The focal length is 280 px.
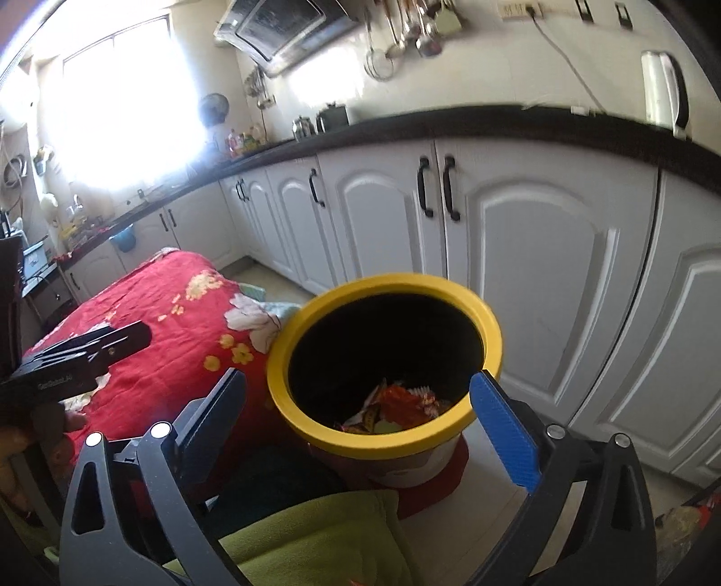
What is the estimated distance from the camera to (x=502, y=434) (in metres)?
0.079

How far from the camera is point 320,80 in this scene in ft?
3.934

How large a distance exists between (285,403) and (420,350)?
0.247 m

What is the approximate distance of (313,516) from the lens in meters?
0.187

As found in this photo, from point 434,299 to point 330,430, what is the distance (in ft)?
0.758

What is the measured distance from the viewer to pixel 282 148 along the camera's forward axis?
77.3 cm

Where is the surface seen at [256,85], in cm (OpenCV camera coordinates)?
(-81.7, -167.8, 161.6)

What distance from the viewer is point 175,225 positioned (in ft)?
4.757

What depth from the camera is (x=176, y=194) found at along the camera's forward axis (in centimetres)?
140.3

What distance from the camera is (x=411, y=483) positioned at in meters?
0.349

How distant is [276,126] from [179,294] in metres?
1.868

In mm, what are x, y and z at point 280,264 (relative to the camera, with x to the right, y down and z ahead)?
(-408, -163, 1401)

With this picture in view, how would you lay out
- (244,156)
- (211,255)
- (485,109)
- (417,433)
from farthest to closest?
(211,255)
(244,156)
(485,109)
(417,433)

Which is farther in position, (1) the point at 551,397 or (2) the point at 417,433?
(1) the point at 551,397

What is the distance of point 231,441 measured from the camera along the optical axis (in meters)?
0.262

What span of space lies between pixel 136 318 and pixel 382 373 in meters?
0.457

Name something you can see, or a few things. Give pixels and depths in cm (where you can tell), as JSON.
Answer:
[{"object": "countertop", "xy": [406, 122], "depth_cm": 42.8}, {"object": "window", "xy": [117, 104]}]

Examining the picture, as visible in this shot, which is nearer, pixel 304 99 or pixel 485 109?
pixel 485 109
